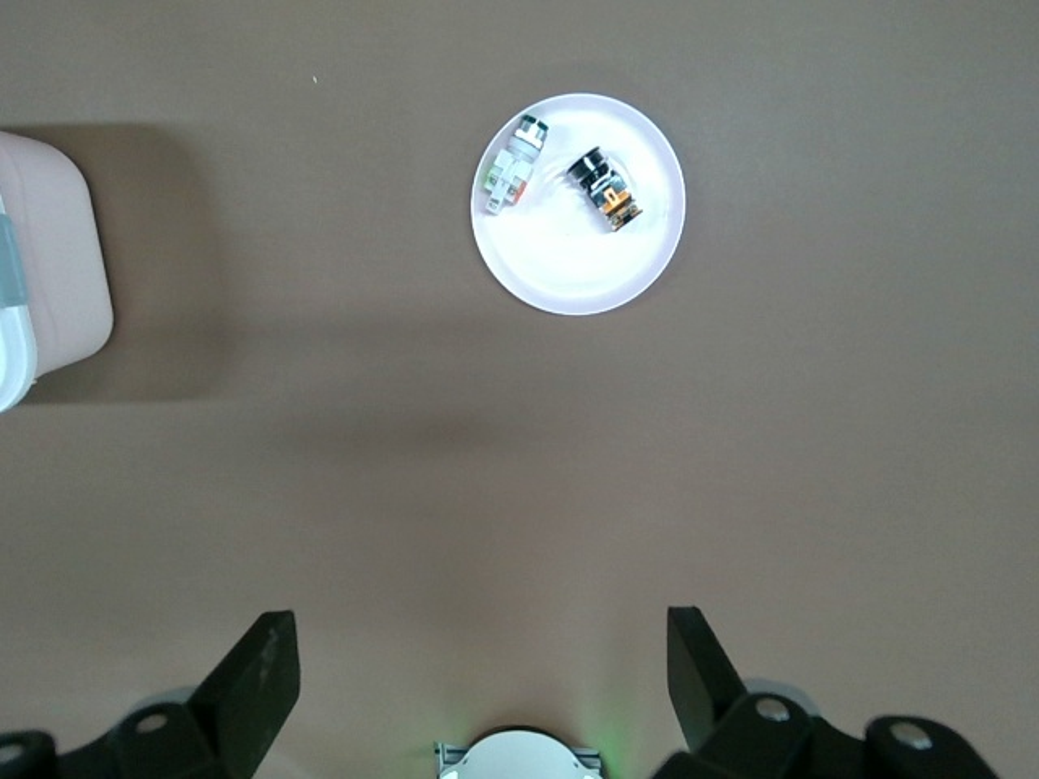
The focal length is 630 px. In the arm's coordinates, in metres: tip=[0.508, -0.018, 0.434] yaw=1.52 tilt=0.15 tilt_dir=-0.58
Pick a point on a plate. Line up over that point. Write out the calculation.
Plate: pixel (549, 247)
Spot straight below the gripper: (542, 341)
Error right in the image ~ 0.007 m
Error up in the image ~ 0.086 m
Image right, in the arm's axes = (cos(yaw), sin(yaw)) = (cos(1.52), sin(1.52)) = (0.051, 0.999)
Image up, in the arm's axes = (-sin(yaw), cos(yaw)) = (-0.999, 0.051)
Move = error right * image right + error up * image up = 0.007 * (0.051, 0.999) + 0.086 * (-0.999, 0.051) = (-0.086, 0.011) m
New position = tip + move = (0.508, -0.018) + (-0.086, 0.011) = (0.422, -0.007) m
Distance to move = sqrt((-0.086)**2 + 0.011**2) = 0.087 m
Lined up already (within 0.02 m)? 0.087 >= 0.02, so no
